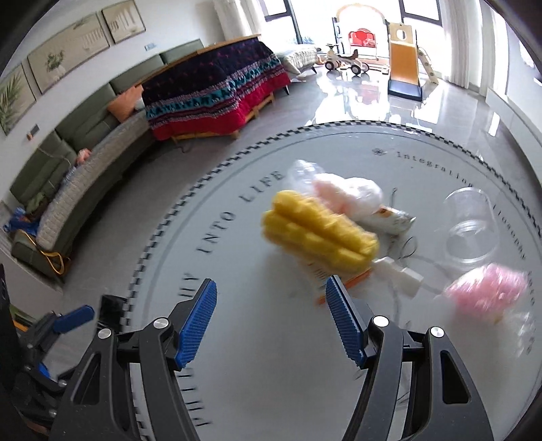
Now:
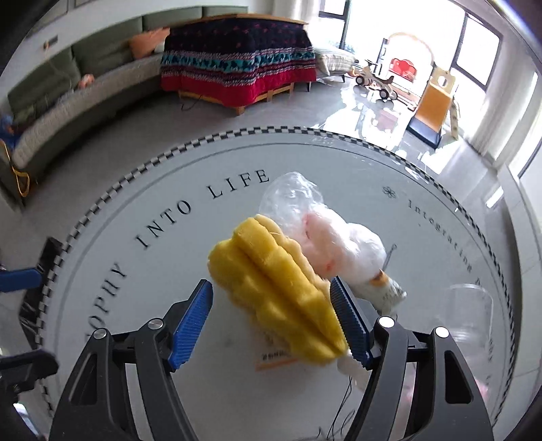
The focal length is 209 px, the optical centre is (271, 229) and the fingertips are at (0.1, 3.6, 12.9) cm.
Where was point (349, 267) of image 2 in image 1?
[355, 205]
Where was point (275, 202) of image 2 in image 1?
[292, 184]
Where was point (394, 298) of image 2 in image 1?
[404, 223]
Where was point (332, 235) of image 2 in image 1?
[334, 188]
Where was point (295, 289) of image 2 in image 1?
[319, 221]
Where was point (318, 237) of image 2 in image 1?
[327, 193]
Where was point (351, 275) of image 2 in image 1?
[359, 210]
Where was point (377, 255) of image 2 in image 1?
[374, 192]
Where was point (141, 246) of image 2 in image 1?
[203, 253]
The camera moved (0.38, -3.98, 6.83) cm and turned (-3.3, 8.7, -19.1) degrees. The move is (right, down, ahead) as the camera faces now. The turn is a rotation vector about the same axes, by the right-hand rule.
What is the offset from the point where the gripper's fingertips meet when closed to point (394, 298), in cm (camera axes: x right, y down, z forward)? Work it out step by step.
Same point in image 1: (404, 223)
Lens distortion: too large to triangulate
Estimated depth ≈ 16.4 cm
Right of the camera ≈ 11.6 cm
Down from the camera ≈ 6.6 cm
Offset = (right, down, depth) - fingertips = (11.6, 6.6, 16.4) - (0.1, 3.6, 12.9) = (11.5, 3.0, 3.5) cm
Would the fingertips close on that exact spot? no
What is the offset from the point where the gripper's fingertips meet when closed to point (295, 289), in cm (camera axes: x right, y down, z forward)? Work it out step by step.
Same point in image 1: (319, 221)
Lens distortion: small
Without the rotation = (319, 221) rotated by (3.3, -8.7, 19.1) degrees = (289, 220)
Parallax in y = 220 - 289 = -69 px
Pixels from centre = 220 - 229 = -9 px
Depth = (focal length * move down - pixels from centre * move ahead) / parallax = (209 * (-3.98) - (-9) * 6.83) / (-69) = (-831.82 - (-61.47)) / (-69) = -770.35 / (-69) = 11.2 cm
Right of the camera ≈ 1.3 cm
Down from the camera ≈ 3.4 cm
Offset = (right, down, depth) - fingertips = (1.3, 3.4, 11.2) - (0.1, 3.6, 12.9) = (1.2, -0.2, -1.7) cm
Would the fingertips close on that exact spot? yes
